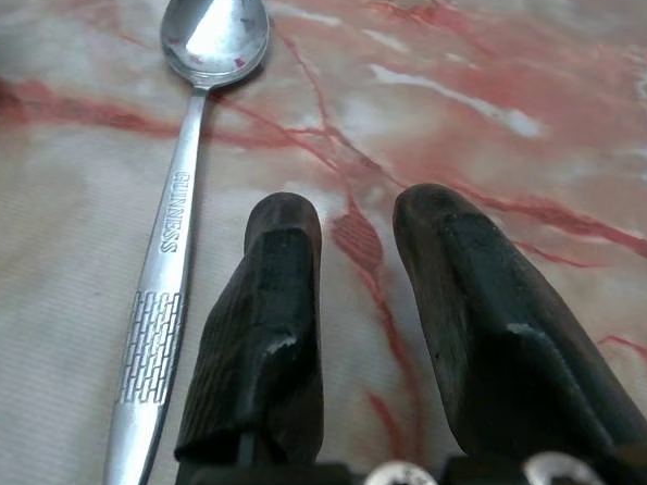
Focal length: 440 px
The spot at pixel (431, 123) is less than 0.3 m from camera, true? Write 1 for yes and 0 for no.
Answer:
1
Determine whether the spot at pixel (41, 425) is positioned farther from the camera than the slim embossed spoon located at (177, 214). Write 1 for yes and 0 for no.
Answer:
0
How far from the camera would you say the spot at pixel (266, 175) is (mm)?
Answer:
around 134 mm
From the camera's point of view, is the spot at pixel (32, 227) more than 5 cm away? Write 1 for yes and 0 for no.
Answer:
1
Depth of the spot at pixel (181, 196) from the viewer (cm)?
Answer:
around 12.1 cm
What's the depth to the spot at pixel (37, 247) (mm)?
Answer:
around 110 mm
